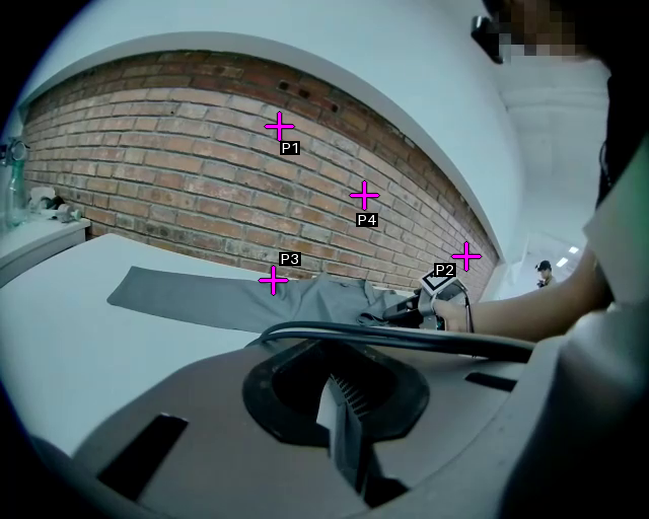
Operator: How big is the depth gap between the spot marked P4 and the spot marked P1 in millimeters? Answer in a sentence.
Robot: The front-to-back separation from the spot marked P1 back to the spot marked P4 is 184 millimetres.
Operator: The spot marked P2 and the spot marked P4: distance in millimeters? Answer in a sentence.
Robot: The straight-line distance between the spot marked P2 and the spot marked P4 is 1228 millimetres.
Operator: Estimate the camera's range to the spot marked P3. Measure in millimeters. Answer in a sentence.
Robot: From the viewpoint of this photo, the spot marked P3 is 453 millimetres away.
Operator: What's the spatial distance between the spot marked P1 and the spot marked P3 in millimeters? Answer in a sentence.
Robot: Measured in 3D, the distance from the spot marked P1 to the spot marked P3 is 502 millimetres.
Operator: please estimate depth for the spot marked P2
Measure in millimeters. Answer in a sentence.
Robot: In this image, the depth of the spot marked P2 is roughly 1088 millimetres.
